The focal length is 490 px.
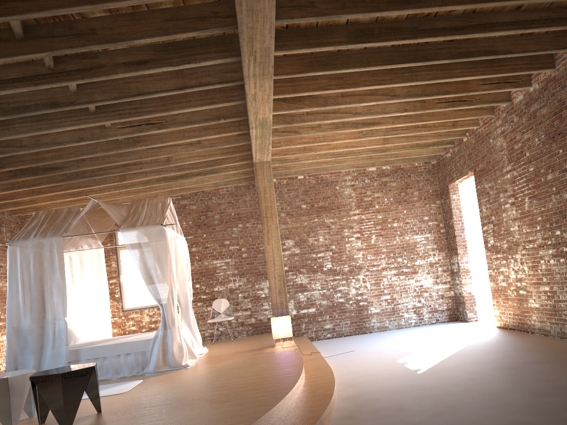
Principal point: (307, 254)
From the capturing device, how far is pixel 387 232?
11054 millimetres

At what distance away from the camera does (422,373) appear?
602 centimetres

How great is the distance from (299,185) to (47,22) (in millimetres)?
7024

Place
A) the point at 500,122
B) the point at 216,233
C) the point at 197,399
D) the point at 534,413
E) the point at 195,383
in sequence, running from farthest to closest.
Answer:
the point at 216,233, the point at 500,122, the point at 195,383, the point at 197,399, the point at 534,413

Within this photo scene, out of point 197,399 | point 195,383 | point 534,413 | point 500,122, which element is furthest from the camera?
point 500,122

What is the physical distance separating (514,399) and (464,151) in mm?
6277

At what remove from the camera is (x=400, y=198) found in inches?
438

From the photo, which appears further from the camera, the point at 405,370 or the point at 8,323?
the point at 8,323

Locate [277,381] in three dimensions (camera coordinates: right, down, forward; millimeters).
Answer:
(-311, 1335, 5136)

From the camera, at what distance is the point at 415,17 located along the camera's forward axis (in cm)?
516

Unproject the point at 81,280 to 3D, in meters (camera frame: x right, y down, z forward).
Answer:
(-4.07, 0.46, 8.80)

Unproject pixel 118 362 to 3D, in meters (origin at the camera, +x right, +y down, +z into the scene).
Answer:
(-2.68, 1.54, 6.95)

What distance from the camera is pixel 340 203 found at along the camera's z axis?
11.0m

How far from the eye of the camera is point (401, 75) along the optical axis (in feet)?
20.8

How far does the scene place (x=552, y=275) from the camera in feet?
23.5

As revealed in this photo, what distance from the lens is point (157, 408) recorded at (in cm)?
461

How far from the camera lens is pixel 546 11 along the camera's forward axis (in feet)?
17.4

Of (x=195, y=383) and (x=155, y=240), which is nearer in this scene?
(x=195, y=383)

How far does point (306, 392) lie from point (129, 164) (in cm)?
529

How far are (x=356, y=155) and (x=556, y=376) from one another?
19.7ft

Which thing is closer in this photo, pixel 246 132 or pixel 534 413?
pixel 534 413

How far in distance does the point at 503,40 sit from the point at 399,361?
14.4 ft

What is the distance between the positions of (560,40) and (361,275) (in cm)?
615
